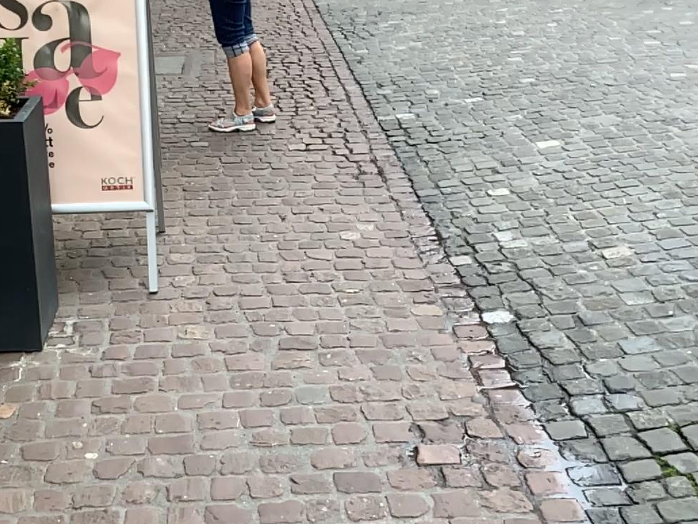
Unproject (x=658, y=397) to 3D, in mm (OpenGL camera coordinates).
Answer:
(809, -355, -3050)

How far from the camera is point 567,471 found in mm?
2734

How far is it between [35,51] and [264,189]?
1437 millimetres

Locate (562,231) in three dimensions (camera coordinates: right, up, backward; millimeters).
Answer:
(789, 111, -4282)

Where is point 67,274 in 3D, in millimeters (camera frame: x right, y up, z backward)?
(-995, -45, -3952)

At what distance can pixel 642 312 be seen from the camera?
3.56 m

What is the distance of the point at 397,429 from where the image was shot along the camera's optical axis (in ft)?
9.60

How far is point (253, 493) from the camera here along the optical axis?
8.61ft

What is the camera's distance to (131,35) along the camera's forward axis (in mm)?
3678

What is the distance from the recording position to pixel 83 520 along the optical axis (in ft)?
8.20

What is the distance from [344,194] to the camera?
191 inches

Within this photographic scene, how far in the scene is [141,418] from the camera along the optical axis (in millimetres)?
2950

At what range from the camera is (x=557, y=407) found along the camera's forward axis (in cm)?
303
